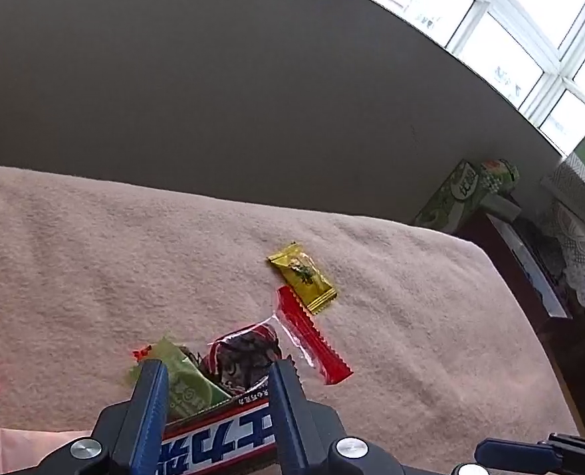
### How much distance separates the camera from the spot at [329, 277]?
I'd say 11 inches.

### Estimate the distance from the camera to the brown chocolate bar at pixel [209, 445].
Depth: 5 inches.

### Camera-to-green sachet at pixel [189, 390] range?
It's about 6 inches away.

### How much more depth does the spot at [332, 400] have than the spot at [254, 458]?
It's 3 inches farther away.

### Order the spot at [502, 18] and the spot at [236, 374] by distance to the camera: which is closest?
Going with the spot at [236, 374].

### Could you estimate how far the spot at [272, 353] is from the camera?
Its depth is about 7 inches.

